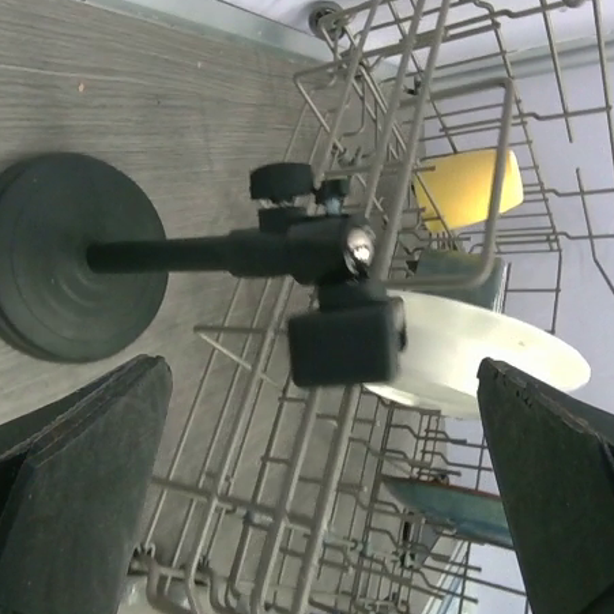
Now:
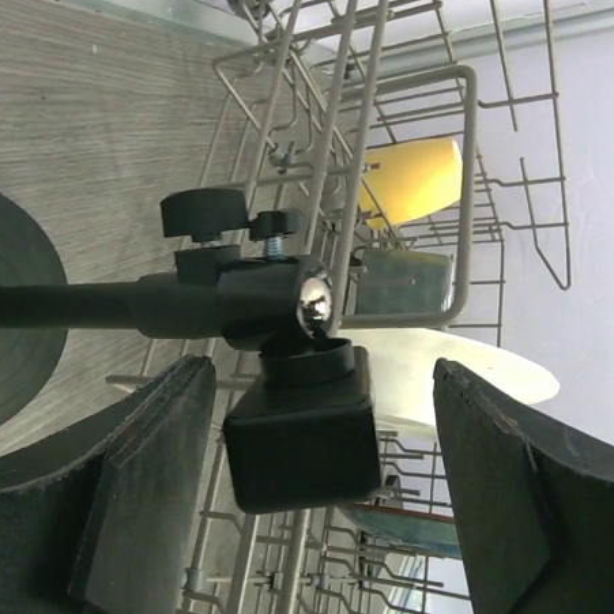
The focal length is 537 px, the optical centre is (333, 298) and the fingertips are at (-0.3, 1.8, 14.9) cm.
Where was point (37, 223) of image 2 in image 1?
[149, 200]
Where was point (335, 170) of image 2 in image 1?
[391, 163]
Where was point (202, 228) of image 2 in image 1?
[279, 190]
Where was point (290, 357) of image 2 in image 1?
[338, 285]
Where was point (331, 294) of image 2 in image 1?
[374, 247]
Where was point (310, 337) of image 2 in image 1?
[353, 273]
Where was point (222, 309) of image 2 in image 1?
[290, 252]
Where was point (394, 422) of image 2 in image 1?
[437, 398]
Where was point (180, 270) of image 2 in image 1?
[261, 223]
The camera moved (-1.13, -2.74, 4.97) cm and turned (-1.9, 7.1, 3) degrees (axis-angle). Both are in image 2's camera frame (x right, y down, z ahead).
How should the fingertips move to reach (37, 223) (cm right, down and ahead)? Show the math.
Match in image 1: (149, 200)
Lens distortion: small
Without the rotation = (149, 200) rotated by (1.9, -7.1, -3) degrees = (64, 188)
Parallax in y = 188 - 223 = -35 px
Pixels from centre = 188 - 298 = -110 px
Depth = (focal length × move down - pixels from centre × move ahead) / parallax = (537 × (-2.74) - (-110) × 4.97) / (-35) = (-1471.38 - (-546.7)) / (-35) = -924.68 / (-35) = 26.4 cm
Right of the camera = (x - centre x) × depth / focal length = (37 - 333) × 26.4 / 537 = -14.6 cm
Down from the camera = (y - centre y) × depth / focal length = (223 - 298) × 26.4 / 537 = -3.7 cm
From the fingertips = (right, down, depth) - fingertips = (-14.6, -3.7, 26.4) - (-0.3, 1.8, 14.9) = (-14.3, -5.5, 11.5) cm
Between the fingers? no
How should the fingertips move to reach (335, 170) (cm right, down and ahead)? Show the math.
Match in image 1: (391, 163)
Lens distortion: small
Without the rotation = (391, 163) rotated by (1.9, -7.1, -3) degrees = (317, 143)
Parallax in y = 143 - 170 = -27 px
Pixels from centre = 143 - 298 = -155 px
Depth = (focal length × move down - pixels from centre × move ahead) / parallax = (537 × (-2.74) - (-155) × 4.97) / (-27) = (-1471.38 - (-770.35)) / (-27) = -701.03 / (-27) = 26.0 cm
Right of the camera = (x - centre x) × depth / focal length = (335 - 333) × 26.0 / 537 = 0.1 cm
Down from the camera = (y - centre y) × depth / focal length = (170 - 298) × 26.0 / 537 = -6.2 cm
From the fingertips = (right, down, depth) - fingertips = (0.1, -6.2, 26.0) - (-0.3, 1.8, 14.9) = (0.4, -8.0, 11.1) cm
Between the fingers? no
